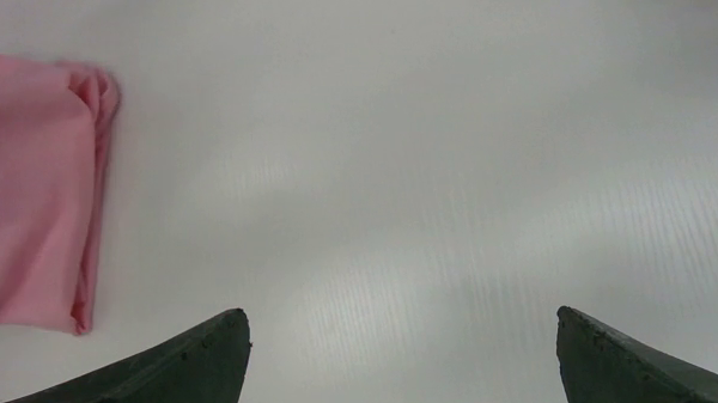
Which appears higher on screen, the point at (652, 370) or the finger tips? the finger tips
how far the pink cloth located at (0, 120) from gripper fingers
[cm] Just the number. 44.1
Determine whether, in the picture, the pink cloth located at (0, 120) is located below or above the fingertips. above
